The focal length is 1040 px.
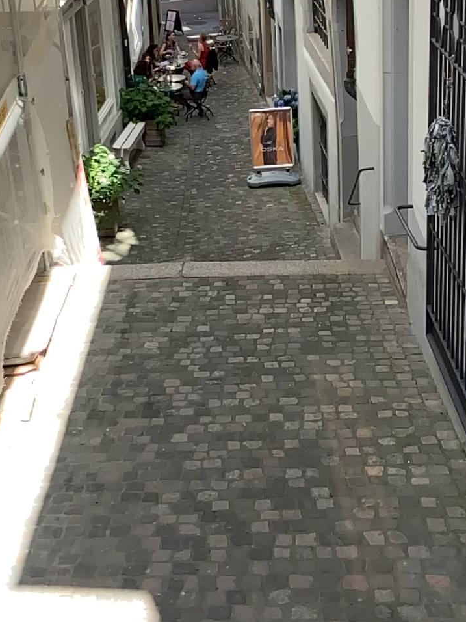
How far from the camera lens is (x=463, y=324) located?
16.4ft

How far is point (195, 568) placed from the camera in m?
4.45

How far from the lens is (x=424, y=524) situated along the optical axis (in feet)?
15.3

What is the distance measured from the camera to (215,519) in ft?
15.7

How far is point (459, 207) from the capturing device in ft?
15.8

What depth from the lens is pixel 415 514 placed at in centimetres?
475

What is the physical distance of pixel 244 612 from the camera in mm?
4156

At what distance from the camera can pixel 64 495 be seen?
5.07m
